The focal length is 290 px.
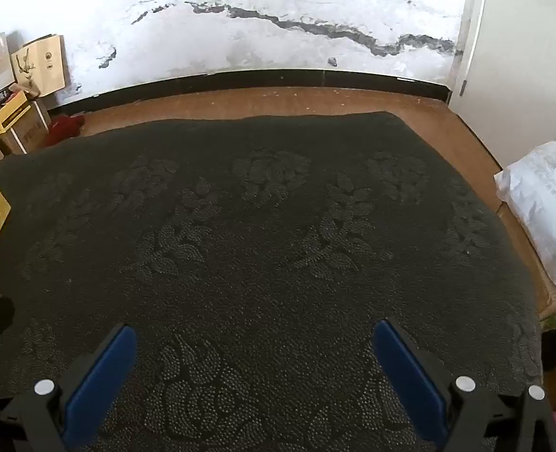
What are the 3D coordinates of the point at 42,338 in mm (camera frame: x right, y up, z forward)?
(-228, -107, 200)

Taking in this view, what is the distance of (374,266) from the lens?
0.262 m

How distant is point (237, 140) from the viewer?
0.386 m

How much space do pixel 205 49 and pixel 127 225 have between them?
1362mm

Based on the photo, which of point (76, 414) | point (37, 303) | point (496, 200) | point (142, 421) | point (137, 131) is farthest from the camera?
point (496, 200)

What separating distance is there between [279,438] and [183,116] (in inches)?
55.38

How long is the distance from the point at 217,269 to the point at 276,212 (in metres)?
0.087

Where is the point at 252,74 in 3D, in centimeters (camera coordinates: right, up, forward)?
(-12.5, 81.1, 141.4)

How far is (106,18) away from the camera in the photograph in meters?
1.027

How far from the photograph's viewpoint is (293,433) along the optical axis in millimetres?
171

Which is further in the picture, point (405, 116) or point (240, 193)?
point (405, 116)

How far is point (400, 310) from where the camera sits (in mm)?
233

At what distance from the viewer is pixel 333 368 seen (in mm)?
203

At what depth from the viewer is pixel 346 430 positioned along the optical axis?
171mm

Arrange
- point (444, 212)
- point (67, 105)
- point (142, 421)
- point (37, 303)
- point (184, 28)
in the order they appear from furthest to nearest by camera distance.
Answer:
point (67, 105) > point (184, 28) > point (444, 212) > point (37, 303) > point (142, 421)

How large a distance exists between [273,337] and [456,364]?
16.4 cm

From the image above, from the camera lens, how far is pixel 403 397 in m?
0.079

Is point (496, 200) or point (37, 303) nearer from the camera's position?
point (37, 303)

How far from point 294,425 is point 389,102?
162.0 centimetres

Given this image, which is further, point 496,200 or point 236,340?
point 496,200

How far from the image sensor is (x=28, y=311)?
21.5 cm

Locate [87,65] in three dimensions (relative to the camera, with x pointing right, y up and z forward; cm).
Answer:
(-104.2, 92.9, 120.2)

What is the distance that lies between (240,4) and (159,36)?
0.443 m
